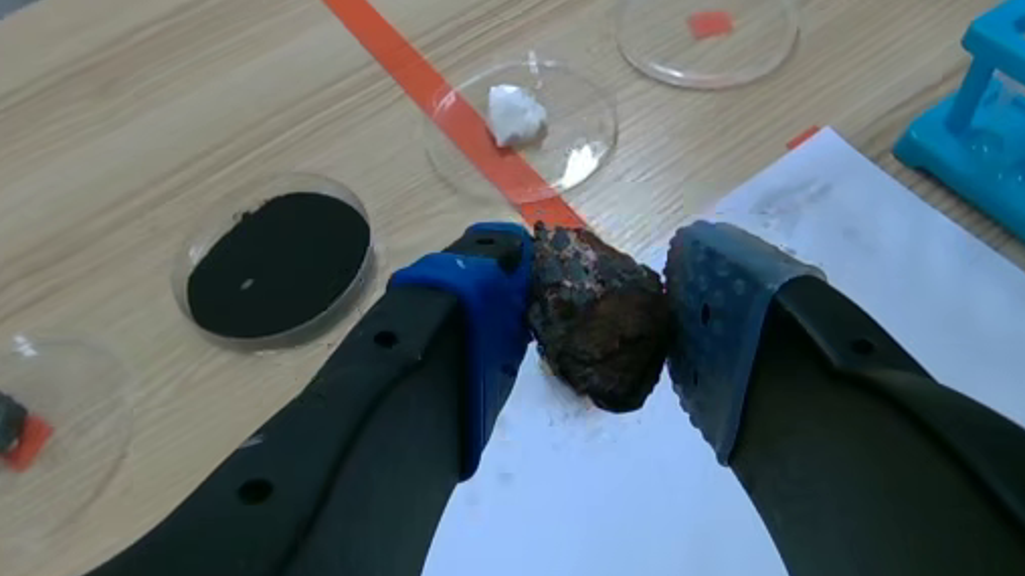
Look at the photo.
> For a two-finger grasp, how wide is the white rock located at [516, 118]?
For the white rock located at [516, 118], the width is 2.6 centimetres.
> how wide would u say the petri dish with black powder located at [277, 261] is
Width-wise, the petri dish with black powder located at [277, 261] comes in at 9.0 centimetres.
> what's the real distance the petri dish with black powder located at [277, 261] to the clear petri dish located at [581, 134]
The Euclidean distance from the petri dish with black powder located at [277, 261] to the clear petri dish located at [581, 134] measures 15.0 centimetres.
